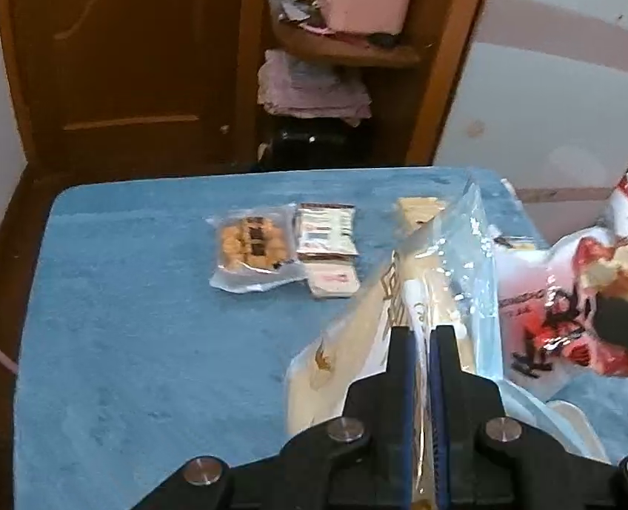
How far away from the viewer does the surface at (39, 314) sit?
Approximately 43.6 centimetres.
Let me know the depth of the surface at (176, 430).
It's roughly 37.9 centimetres from the lens.
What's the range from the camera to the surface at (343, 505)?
That's 7.0 centimetres.
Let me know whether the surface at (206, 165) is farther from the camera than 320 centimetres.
nope
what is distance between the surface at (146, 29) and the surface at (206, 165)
The distance is about 55.9 centimetres.
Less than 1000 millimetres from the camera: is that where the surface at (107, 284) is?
yep
